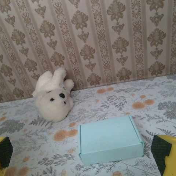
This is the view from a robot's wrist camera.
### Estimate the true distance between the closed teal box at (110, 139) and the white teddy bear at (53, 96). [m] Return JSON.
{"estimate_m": 0.249}

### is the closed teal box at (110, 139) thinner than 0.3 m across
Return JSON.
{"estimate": true}

